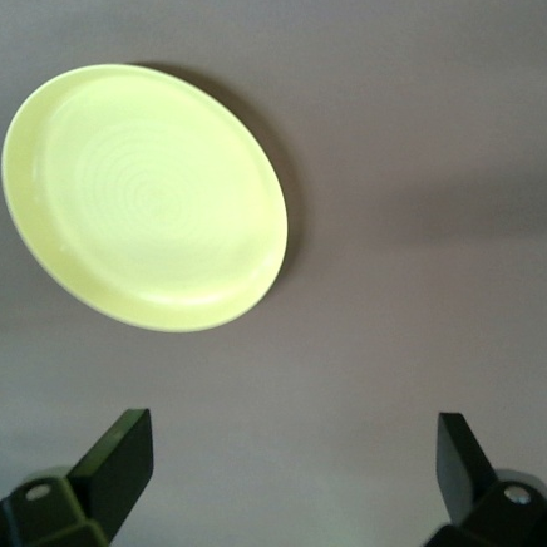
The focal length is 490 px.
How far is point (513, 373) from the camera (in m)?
0.370
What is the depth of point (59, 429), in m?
0.459
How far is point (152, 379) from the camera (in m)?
0.412
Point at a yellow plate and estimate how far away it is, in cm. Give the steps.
Position in the image: (146, 201)
Edge pixels: (37, 90), (252, 305)
Size in the image = √((252 − 37)² + (305 − 90)²) = 304 px
Actual size ≈ 18.5 cm
Distance = focal length × actual size ÷ size in the image = 490 × 18.5 ÷ 304 = 29.8 cm
